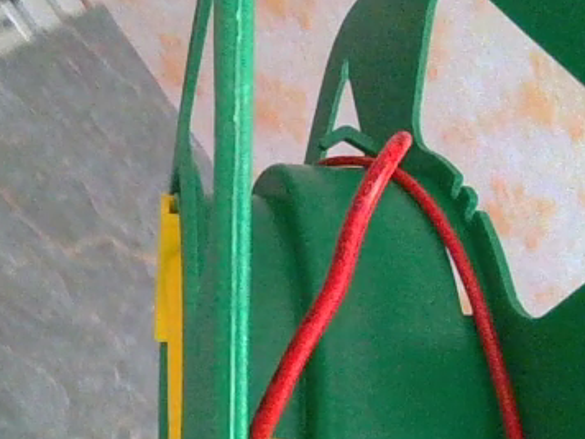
Quick one: depth of the surface at <311, 97>?
a. 36.4 inches
b. 19.3 inches
b. 19.3 inches
So is the surface at <102, 79> further from the camera than 30 inches, would you say?
a. Yes
b. No
b. No
What's the camera depth reading for the surface at <265, 55>?
a. 34.2 inches
b. 19.2 inches
b. 19.2 inches
Need depth of the surface at <68, 196> from the camera.
a. 18.6 inches
b. 28.9 inches
a. 18.6 inches
